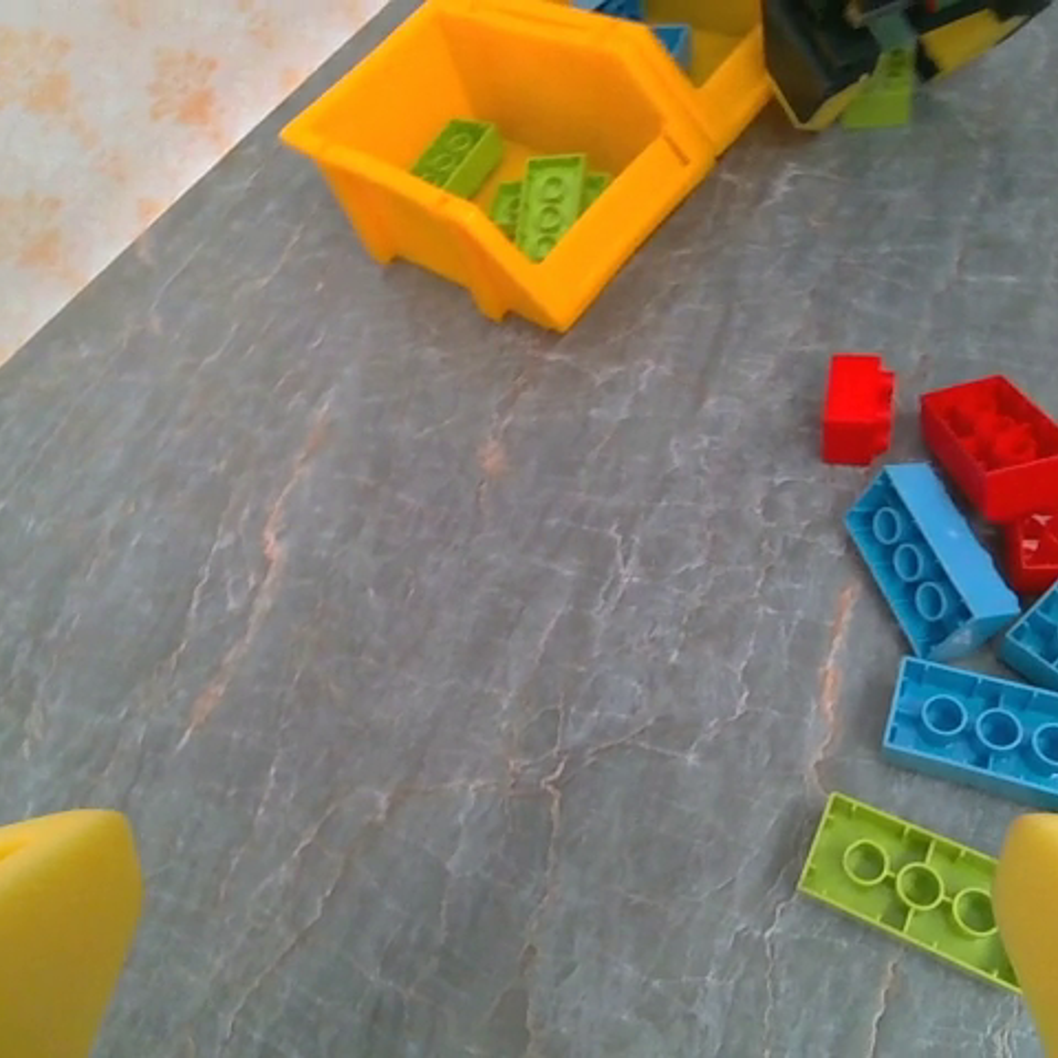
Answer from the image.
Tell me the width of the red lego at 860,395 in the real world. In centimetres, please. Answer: Around 2.4 cm.
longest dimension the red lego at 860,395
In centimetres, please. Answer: Around 4.3 cm.
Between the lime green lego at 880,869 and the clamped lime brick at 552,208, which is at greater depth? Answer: The clamped lime brick.
